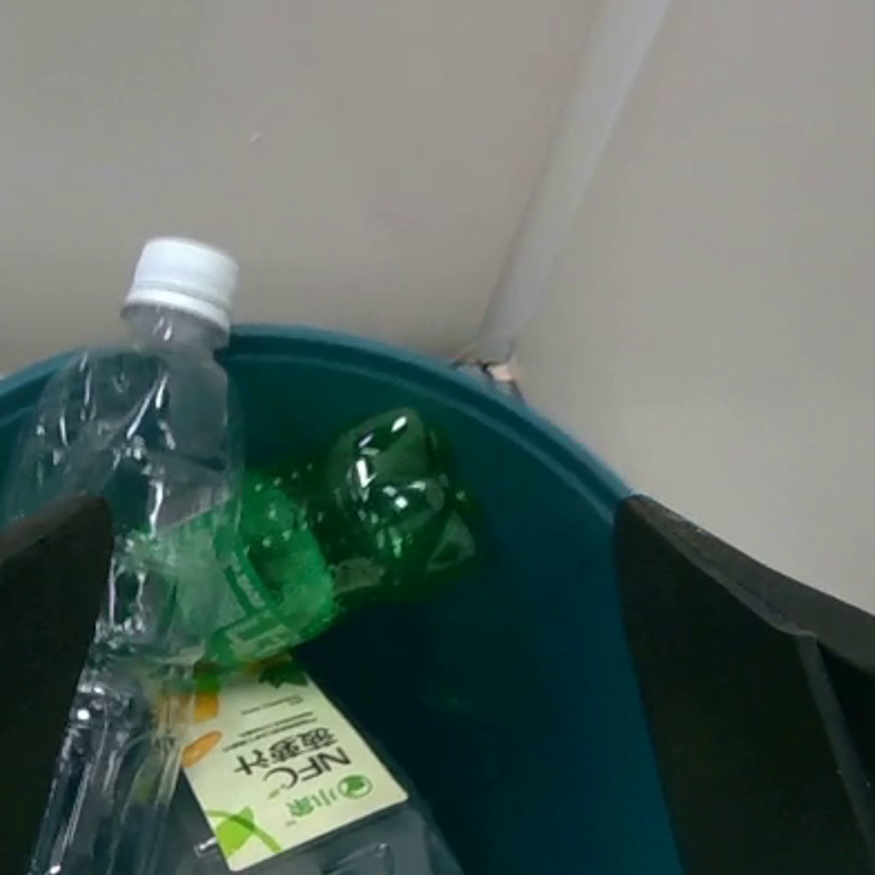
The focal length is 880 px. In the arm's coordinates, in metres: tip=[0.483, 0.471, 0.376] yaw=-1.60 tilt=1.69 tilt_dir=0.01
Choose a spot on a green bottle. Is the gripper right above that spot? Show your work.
Green bottle: at (350, 528)
Going straight down, the gripper lands at: (243, 812)
Error right in the image ~ 0.019 m
Error up in the image ~ 0.077 m
Image right, in the arm's axes = (cos(yaw), sin(yaw)) = (cos(-1.60), sin(-1.60)) = (-0.029, -1.000)
Image up, in the arm's axes = (-sin(yaw), cos(yaw)) = (1.000, -0.029)
Move = error right * image right + error up * image up = 0.019 * (-0.029, -1.000) + 0.077 * (1.000, -0.029) = (0.076, -0.021) m
Goal = tip + move = (0.483, 0.471) + (0.076, -0.021) = (0.559, 0.450) m
Distance to move = sqrt(0.076**2 + (-0.021)**2) = 0.079 m
Lined up (within 0.02 m)? 0.079 >= 0.02, so no
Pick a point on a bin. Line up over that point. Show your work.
Bin: at (497, 686)
Going straight down, the gripper lands at: (243, 812)
Error right in the image ~ 0.093 m
Error up in the image ~ 0.073 m
Image right, in the arm's axes = (cos(yaw), sin(yaw)) = (cos(-1.60), sin(-1.60)) = (-0.029, -1.000)
Image up, in the arm's axes = (-sin(yaw), cos(yaw)) = (1.000, -0.029)
Move = error right * image right + error up * image up = 0.093 * (-0.029, -1.000) + 0.073 * (1.000, -0.029) = (0.070, -0.095) m
Goal = tip + move = (0.483, 0.471) + (0.070, -0.095) = (0.553, 0.376) m
Distance to move = sqrt(0.070**2 + (-0.095)**2) = 0.118 m
Lined up already (within 0.02 m)? 0.118 >= 0.02, so no
